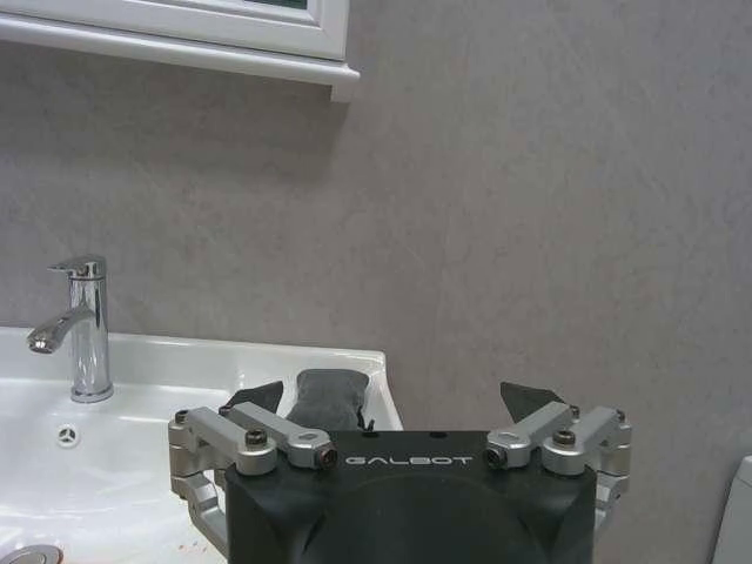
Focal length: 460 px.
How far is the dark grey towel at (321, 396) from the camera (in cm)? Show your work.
True size: about 8.7 cm
Edge pixels: (297, 392), (362, 405)
Size in pixels = sqrt((362 - 297)^2 + (405 - 392)^2) = 66 px
Depth = focal length * true size / size in pixels = 460 * 8.7 / 66 = 60.6 cm
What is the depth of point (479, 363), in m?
0.73
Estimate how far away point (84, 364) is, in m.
0.58
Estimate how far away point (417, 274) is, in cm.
69.3
